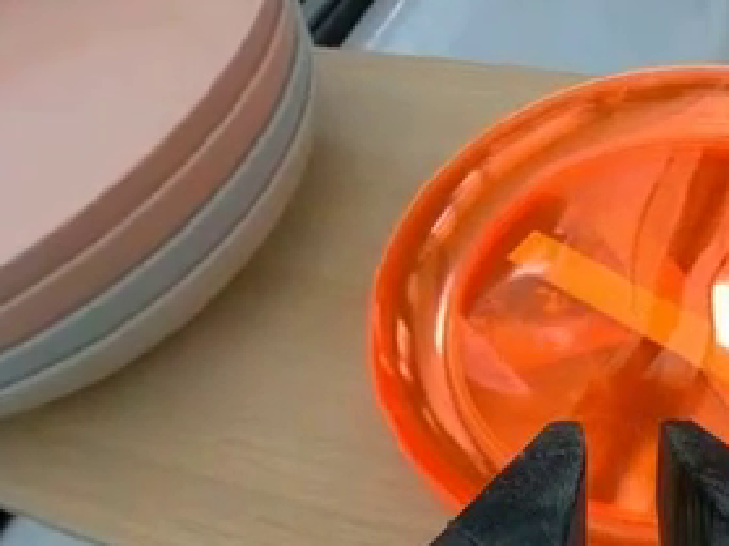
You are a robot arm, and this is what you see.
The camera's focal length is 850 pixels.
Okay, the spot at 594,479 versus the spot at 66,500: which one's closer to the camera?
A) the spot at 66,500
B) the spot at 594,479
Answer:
B
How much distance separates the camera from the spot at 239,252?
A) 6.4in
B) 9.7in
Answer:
B
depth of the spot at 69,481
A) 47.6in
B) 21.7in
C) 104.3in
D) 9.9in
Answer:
D
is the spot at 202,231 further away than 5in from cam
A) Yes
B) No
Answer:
A
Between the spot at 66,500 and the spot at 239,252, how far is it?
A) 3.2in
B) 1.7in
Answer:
A
